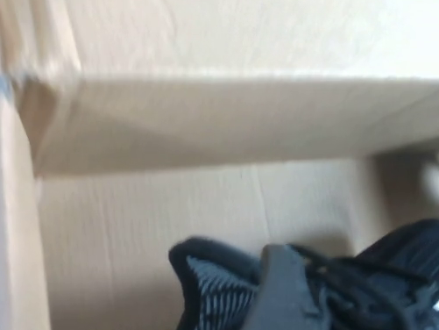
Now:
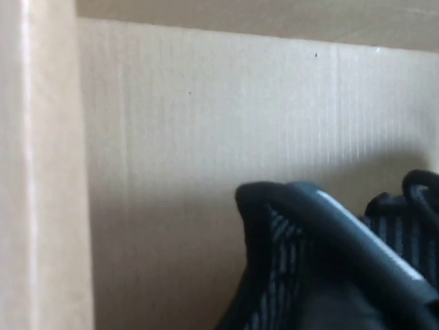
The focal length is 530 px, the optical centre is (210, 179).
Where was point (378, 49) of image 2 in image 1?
[288, 163]
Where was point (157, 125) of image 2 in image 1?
[129, 239]
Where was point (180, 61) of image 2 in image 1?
[142, 194]
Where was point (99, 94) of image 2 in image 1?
[88, 223]
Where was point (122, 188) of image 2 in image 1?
[109, 284]
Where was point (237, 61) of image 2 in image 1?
[182, 188]
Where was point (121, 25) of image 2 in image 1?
[99, 177]
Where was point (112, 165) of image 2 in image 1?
[101, 269]
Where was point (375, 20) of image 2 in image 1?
[269, 148]
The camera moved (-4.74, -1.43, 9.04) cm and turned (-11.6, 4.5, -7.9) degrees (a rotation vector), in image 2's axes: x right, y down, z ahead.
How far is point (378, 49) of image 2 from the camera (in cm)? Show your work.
Same point in image 1: (288, 163)
Lens distortion: small
With the camera's turn undone = (288, 163) rotated by (11.6, -4.5, 7.9) degrees = (256, 63)
Disparity in x = 256 - 378 = -122 px
Pixels from centre = 256 - 210 = 46 px
Depth = (focal length * move right - pixels from centre * move ahead) / disparity = (530 * (-4.74) - 46 * 9.04) / (-122) = (-2512.2 - 415.84) / (-122) = -2928.04 / (-122) = 24.0 cm
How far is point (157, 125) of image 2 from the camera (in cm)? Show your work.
Same point in image 1: (129, 239)
Lens distortion: small
With the camera's turn undone = (129, 239) rotated by (11.6, -4.5, 7.9) degrees = (86, 117)
Disparity in x = 86 - 157 = -71 px
Pixels from centre = 86 - 210 = -124 px
Depth = (focal length * move right - pixels from centre * move ahead) / disparity = (530 * (-4.74) - (-124) * 9.04) / (-71) = (-2512.2 - (-1120.96)) / (-71) = -1391.24 / (-71) = 19.6 cm
